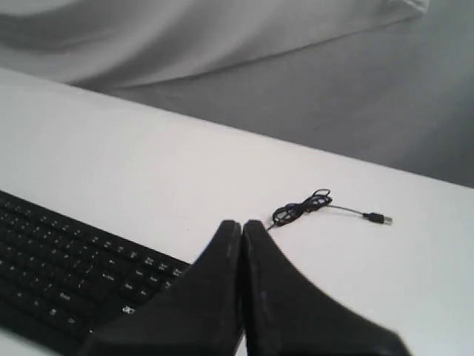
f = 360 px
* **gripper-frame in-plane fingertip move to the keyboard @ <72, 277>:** 0.181 m to the left, 0.190 m down.
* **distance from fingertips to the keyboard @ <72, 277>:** 0.357 m.
